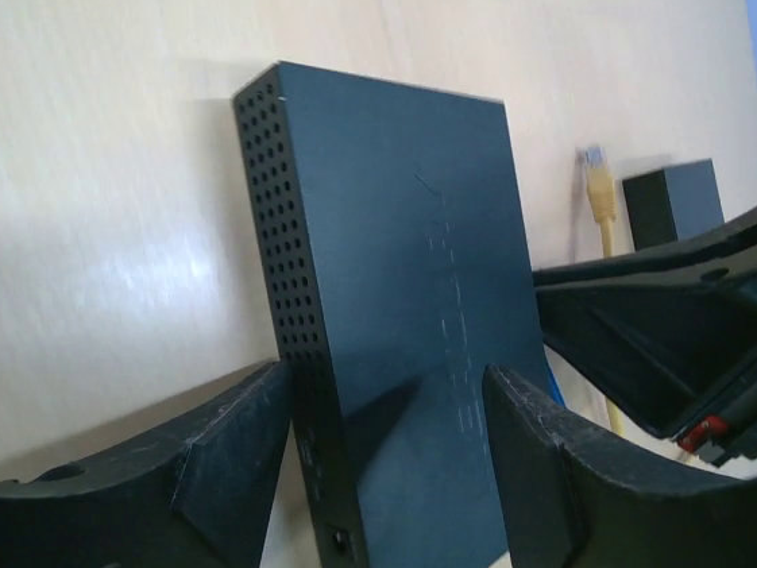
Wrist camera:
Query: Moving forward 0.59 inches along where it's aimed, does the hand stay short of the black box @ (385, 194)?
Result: Yes.
